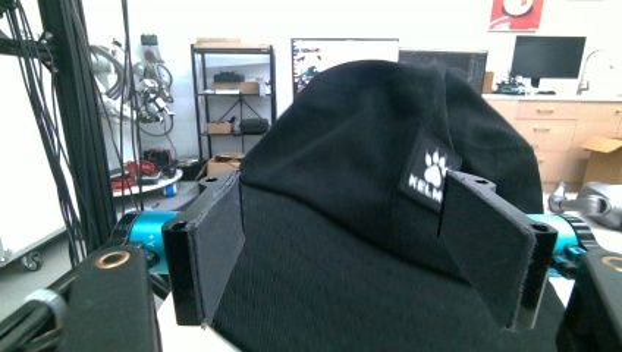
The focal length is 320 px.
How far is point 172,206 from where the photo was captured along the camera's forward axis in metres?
2.56

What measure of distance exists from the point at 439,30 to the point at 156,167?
112.19 inches

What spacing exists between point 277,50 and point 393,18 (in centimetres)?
112.3

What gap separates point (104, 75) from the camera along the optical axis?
248.5cm

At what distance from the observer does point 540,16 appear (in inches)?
112.71

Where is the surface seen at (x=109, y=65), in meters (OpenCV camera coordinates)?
(-1.593, -0.875, 2.492)

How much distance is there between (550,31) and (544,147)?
1070 millimetres

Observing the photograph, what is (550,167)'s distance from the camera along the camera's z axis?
279.8 centimetres

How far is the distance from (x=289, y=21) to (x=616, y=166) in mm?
2929

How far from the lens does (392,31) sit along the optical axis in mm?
2976

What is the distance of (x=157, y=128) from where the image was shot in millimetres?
3216

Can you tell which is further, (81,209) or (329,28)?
(329,28)

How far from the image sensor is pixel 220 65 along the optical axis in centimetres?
316.6

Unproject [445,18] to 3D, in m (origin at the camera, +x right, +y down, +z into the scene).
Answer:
(1.242, -1.463, 2.933)

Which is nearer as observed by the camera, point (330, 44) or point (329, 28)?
point (330, 44)

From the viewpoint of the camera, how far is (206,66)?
316.7 centimetres

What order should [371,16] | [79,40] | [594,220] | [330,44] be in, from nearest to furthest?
[79,40], [330,44], [594,220], [371,16]

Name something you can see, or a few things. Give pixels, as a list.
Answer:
- hat (367, 163)
